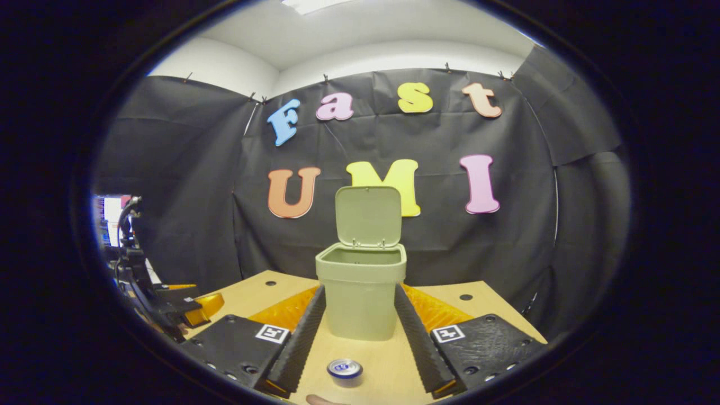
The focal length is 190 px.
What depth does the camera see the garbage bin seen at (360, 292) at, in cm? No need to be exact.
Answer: 34 cm.
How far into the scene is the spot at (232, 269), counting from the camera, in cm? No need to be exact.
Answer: 80 cm.
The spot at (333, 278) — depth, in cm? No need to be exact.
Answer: 35 cm.
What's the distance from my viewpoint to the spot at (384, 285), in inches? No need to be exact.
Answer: 13 in.
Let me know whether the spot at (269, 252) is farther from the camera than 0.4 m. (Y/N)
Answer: Y.
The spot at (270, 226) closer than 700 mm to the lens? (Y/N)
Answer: N.
